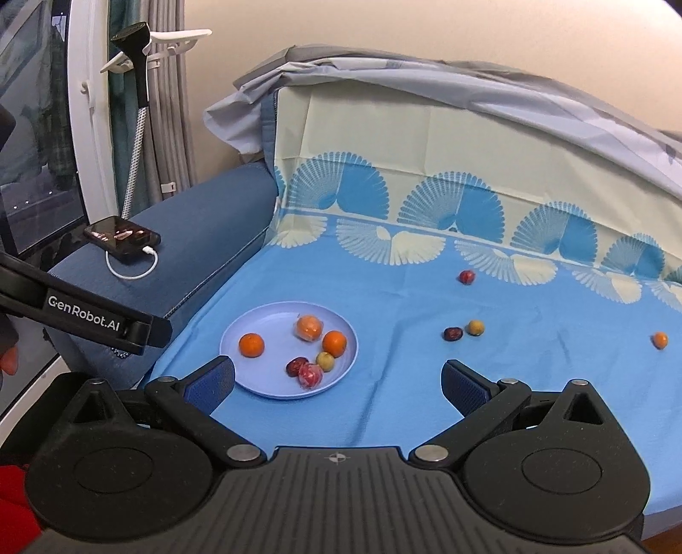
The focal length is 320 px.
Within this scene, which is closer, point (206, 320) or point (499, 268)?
point (206, 320)

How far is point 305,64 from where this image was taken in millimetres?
691

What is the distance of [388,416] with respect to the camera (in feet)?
1.193

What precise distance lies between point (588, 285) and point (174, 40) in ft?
4.040

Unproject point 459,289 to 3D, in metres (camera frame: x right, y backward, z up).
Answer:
(0.238, -0.600, -0.006)

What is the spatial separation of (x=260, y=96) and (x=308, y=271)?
51.7cm

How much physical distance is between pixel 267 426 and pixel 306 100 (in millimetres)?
749

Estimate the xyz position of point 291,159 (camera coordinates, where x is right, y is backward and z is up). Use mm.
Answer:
(-125, -788, 332)

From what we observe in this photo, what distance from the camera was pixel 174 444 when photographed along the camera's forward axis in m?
0.055

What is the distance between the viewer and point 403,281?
0.627 m

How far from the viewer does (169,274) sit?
45.0cm

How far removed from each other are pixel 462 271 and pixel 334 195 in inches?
14.37

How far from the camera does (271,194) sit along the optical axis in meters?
0.777

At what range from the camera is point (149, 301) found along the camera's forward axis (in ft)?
1.344

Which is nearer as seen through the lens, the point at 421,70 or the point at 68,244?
the point at 421,70

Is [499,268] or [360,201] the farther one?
[360,201]

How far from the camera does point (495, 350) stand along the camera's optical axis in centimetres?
45.7

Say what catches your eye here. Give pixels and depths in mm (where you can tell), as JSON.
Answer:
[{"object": "small orange fruit", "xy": [659, 339]}, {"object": "blue sheet", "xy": [383, 298], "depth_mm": 581}, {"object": "plastic-wrapped tangerine", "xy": [309, 326], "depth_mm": 467}, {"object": "dark date", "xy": [452, 333], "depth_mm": 476}, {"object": "yellow-green fruit", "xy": [475, 328], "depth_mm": 483}, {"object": "wrapped red fruit", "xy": [310, 376], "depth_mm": 391}]
